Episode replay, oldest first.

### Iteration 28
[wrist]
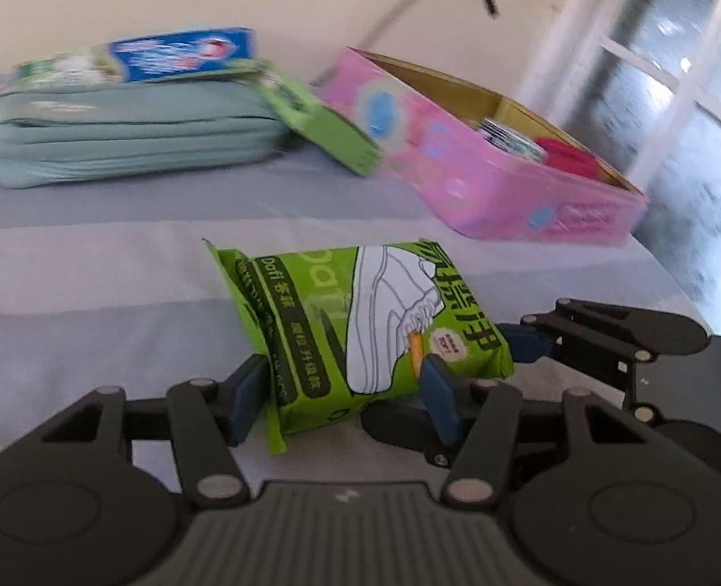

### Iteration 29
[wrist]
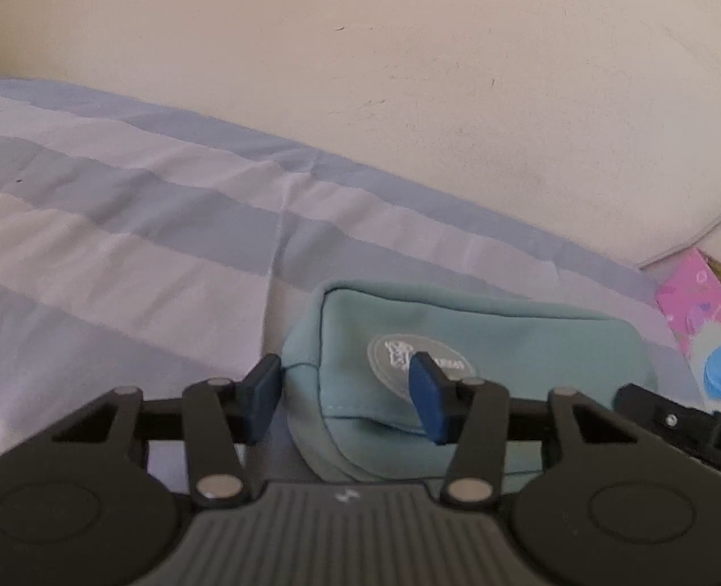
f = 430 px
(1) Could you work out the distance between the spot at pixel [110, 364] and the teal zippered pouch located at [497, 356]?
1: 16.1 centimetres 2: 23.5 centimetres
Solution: 1
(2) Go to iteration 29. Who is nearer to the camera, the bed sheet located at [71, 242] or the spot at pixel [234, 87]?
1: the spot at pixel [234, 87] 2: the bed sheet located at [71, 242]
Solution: 2
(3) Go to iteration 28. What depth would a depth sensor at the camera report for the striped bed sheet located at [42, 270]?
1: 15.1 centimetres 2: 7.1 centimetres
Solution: 1
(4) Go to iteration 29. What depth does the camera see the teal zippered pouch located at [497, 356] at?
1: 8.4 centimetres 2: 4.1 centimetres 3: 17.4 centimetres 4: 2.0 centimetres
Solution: 3
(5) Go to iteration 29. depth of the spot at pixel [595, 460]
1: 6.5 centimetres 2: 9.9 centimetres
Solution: 1
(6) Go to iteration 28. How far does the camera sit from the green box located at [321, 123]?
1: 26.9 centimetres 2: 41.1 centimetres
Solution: 1
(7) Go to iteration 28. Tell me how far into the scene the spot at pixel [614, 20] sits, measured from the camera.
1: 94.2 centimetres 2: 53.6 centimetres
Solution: 2
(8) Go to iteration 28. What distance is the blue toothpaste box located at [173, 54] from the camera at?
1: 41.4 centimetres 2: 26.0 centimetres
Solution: 2
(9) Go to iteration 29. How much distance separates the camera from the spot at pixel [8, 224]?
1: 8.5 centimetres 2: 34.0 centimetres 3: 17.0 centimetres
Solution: 3
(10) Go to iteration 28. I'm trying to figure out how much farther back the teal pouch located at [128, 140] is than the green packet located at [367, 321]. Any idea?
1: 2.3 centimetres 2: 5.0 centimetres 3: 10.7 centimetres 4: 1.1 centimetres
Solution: 2
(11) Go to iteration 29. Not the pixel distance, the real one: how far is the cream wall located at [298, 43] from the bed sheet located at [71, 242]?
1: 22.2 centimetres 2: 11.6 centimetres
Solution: 1
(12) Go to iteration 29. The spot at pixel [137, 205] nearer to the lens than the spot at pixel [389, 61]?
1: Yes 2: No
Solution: 1
